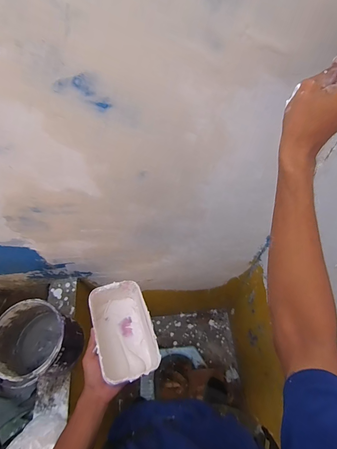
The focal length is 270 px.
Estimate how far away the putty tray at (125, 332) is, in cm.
56.9
